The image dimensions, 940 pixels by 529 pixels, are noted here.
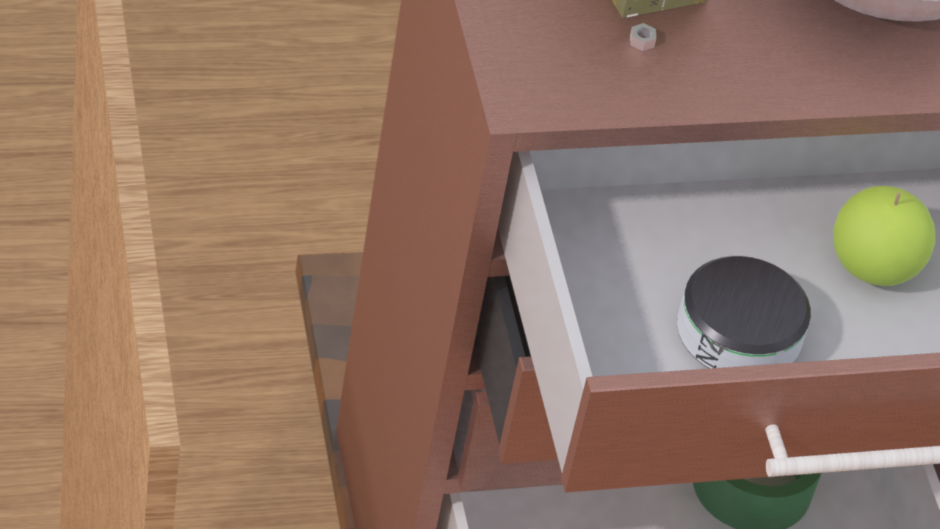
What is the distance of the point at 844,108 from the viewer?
1.838 metres

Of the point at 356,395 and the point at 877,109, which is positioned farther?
the point at 356,395

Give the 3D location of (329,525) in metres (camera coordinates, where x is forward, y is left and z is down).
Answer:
(3.470, 0.176, 0.327)

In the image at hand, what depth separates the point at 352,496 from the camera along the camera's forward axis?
235.1cm

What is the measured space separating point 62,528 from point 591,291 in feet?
3.486

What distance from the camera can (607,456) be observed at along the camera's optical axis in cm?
172.8

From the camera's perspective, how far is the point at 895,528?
2.235 m

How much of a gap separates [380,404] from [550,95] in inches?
18.41

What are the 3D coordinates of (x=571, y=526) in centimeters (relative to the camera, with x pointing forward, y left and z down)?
(219.5, -8.0, 20.7)

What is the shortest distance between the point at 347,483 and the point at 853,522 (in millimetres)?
435

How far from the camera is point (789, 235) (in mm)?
1922

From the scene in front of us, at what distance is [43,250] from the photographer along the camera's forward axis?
3709 millimetres

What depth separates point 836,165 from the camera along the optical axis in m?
1.961

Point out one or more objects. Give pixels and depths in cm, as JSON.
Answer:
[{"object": "nut", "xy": [645, 33], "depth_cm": 185.6}]

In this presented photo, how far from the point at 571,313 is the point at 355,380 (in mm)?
592

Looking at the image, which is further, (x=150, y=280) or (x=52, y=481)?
(x=52, y=481)

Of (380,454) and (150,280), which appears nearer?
(150,280)

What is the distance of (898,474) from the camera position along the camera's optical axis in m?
2.229
